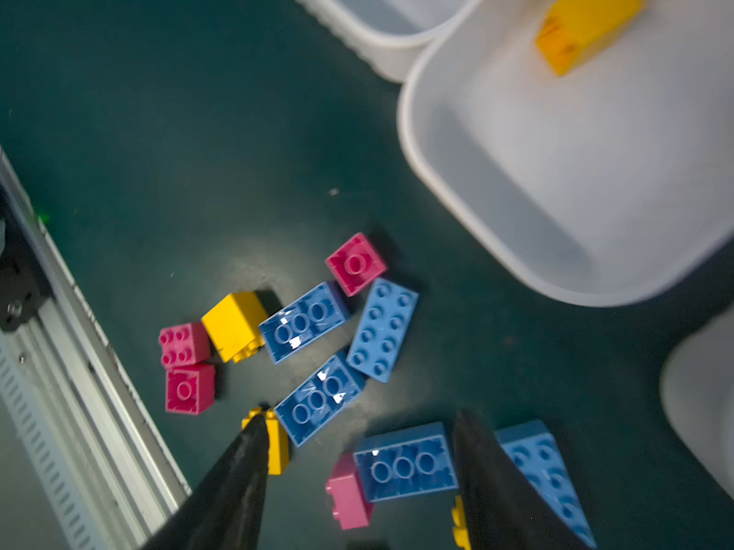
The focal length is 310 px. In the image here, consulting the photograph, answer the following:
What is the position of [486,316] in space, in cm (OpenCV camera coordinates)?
(8.5, 2.7, 22.7)

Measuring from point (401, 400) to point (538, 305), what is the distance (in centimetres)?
11.7

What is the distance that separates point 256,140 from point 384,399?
0.752 ft

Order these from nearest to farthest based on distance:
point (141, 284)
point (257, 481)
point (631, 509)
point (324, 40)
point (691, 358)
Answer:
point (257, 481) → point (691, 358) → point (631, 509) → point (324, 40) → point (141, 284)

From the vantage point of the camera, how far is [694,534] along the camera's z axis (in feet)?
0.672

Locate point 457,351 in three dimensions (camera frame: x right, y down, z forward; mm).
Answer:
(65, 51, 231)

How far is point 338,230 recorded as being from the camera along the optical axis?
0.813 ft

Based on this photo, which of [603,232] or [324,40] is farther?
[324,40]

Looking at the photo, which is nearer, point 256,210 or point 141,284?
point 256,210

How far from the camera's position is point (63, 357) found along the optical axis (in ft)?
1.019

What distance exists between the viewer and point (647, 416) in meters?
0.208

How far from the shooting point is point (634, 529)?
211 millimetres

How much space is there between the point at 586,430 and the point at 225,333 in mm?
259

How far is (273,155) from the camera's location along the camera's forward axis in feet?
0.851

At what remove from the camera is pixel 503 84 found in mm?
216

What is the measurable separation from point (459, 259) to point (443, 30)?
0.135 m

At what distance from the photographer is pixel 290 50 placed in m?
0.255

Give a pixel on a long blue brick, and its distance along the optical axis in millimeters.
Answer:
(405, 469), 222 millimeters

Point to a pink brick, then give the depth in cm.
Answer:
(348, 493), 21.7 cm
